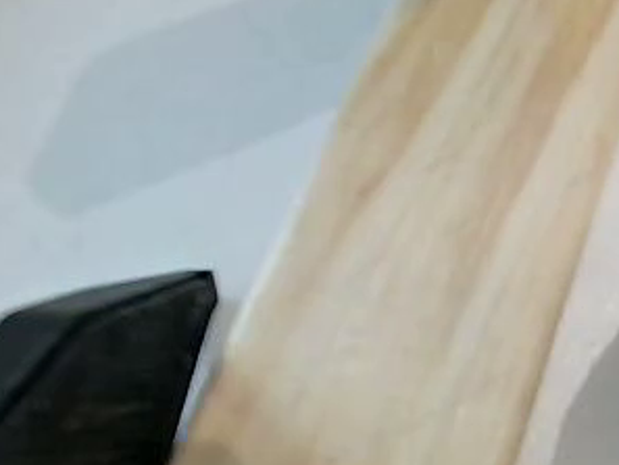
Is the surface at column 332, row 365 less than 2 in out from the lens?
no
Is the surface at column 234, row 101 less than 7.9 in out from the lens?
yes
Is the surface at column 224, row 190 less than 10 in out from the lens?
yes
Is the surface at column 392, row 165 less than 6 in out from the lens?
yes
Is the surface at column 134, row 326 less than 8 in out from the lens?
yes
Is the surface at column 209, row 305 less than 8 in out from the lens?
yes
